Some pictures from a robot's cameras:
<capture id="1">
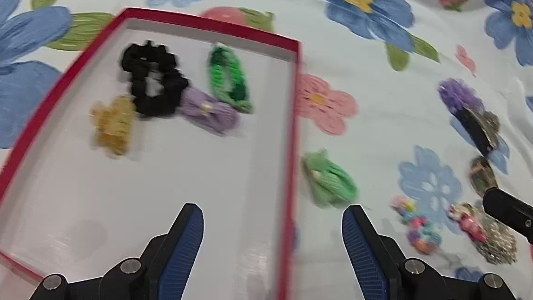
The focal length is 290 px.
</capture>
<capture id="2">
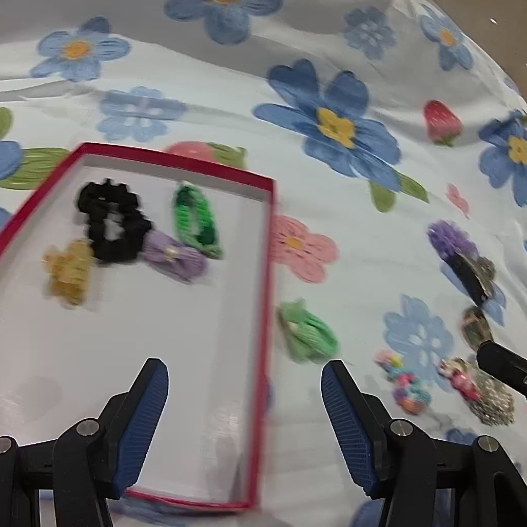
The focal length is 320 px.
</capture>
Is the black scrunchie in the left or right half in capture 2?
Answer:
left
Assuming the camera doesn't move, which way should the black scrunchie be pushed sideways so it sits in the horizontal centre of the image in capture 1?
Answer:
right
